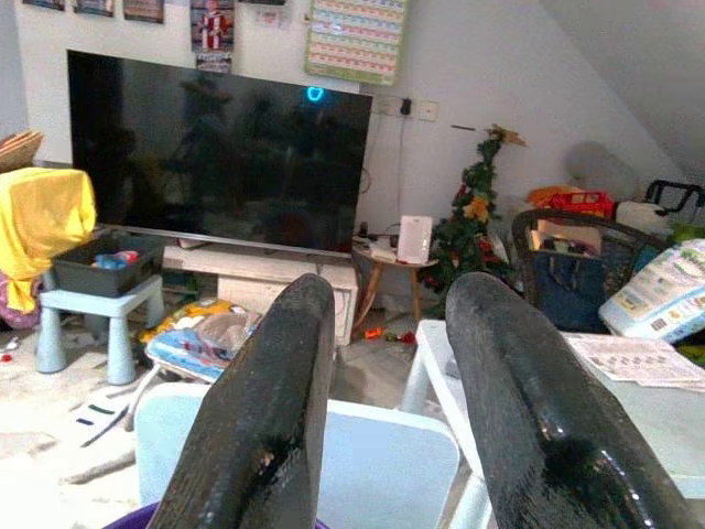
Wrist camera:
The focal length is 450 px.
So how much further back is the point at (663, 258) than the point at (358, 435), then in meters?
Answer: 0.85
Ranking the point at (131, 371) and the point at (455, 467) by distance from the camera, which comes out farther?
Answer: point at (131, 371)
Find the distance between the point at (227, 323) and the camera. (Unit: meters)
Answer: 1.39
